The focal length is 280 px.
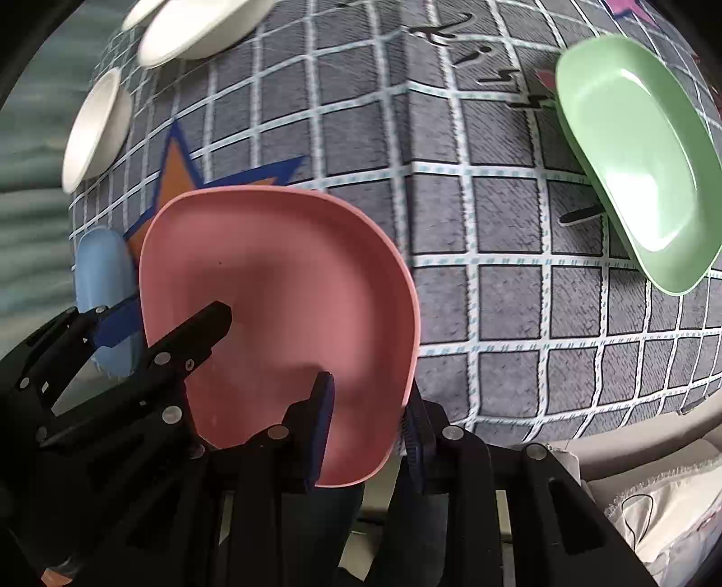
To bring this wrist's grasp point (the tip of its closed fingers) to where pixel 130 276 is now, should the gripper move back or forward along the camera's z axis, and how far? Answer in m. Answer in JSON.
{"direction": "forward", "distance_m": 0.050}

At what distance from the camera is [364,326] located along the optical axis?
0.121 meters

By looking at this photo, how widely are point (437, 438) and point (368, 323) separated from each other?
0.060 meters

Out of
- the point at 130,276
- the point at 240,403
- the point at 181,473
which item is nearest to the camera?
the point at 181,473

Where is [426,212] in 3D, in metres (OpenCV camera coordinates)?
(0.030, -0.043, 0.126)

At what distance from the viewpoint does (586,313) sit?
0.370 feet

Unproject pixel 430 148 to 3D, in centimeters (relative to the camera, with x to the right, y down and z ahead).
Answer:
(3.3, -7.5, 11.8)

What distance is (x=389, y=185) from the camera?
0.128m

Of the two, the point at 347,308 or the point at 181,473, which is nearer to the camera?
the point at 181,473

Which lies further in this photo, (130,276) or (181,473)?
(130,276)

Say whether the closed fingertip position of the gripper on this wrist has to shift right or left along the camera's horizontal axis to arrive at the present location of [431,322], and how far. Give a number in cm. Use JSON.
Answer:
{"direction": "right", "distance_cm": 3.3}

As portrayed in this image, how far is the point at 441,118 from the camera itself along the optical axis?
0.113 m

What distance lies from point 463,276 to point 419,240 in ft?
0.090

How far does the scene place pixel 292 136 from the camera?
5.19 inches

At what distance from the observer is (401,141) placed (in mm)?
120

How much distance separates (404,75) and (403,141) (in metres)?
0.043

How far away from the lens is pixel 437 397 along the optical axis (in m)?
0.142

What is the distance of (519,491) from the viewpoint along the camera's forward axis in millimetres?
54

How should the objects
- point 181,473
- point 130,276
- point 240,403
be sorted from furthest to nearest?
point 130,276, point 240,403, point 181,473

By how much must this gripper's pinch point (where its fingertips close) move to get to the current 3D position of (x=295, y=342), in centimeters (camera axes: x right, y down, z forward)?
(-3.3, -1.8, 0.1)

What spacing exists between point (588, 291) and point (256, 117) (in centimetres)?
21.5

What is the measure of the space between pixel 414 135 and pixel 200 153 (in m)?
0.142

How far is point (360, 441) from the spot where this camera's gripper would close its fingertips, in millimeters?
34

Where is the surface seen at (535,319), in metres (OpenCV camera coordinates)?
(0.087, 0.008, 0.121)

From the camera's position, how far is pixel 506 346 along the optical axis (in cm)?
12.7

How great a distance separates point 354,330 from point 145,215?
201 mm

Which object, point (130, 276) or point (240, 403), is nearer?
point (240, 403)
